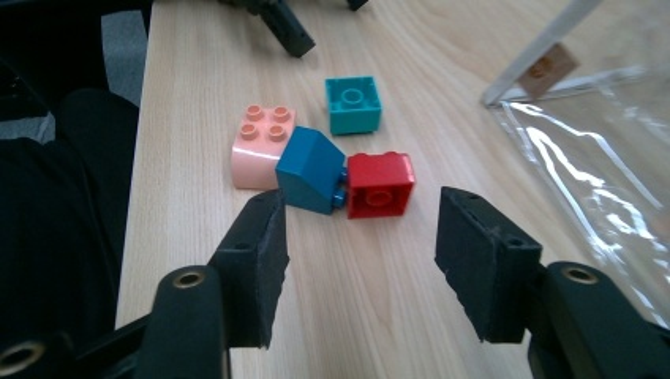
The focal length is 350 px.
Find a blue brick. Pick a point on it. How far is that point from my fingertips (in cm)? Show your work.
Where the fingertips would meet: at (361, 209), depth ≈ 11.2 cm
Blue brick: at (312, 168), depth ≈ 17.4 cm
Ahead = object depth - fingertip depth = 17.4 - 11.2 = 6.2 cm
Right of the fingertips ≈ -2.0 cm
Down from the fingertips ≈ -1.7 cm
Distance = sqrt(ahead^2 + right^2 + down^2) = sqrt(6.2^2 + (-2.0)^2 + (-1.7)^2) = 6.7 cm
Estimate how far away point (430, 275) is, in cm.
17.2
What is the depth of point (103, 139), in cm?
26.1
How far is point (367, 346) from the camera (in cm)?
15.4
